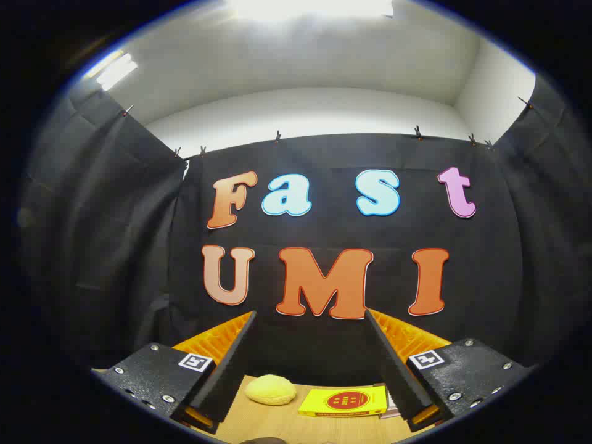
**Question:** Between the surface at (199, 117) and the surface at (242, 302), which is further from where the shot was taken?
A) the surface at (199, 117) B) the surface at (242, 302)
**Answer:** A

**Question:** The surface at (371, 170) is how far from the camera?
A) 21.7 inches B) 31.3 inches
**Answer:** B

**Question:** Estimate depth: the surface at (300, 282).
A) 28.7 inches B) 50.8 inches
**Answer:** A

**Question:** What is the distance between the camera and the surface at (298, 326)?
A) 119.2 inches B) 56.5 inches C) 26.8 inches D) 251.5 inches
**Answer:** C

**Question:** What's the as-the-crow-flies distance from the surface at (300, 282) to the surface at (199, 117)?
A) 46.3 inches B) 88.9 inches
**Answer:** B

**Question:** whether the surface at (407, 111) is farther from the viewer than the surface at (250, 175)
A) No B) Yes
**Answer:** B

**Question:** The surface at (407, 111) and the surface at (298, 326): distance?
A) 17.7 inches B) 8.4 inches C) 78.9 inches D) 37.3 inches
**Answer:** C

